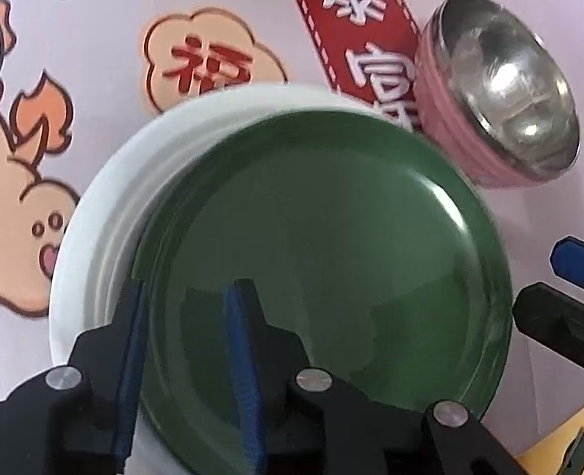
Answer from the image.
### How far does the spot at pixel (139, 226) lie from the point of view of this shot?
Maybe 18.9 centimeters.

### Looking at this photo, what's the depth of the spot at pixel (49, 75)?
20.2 centimeters from the camera.

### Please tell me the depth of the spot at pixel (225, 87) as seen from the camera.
Close to 23.6 centimeters.

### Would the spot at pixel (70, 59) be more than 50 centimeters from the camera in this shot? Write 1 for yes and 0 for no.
0

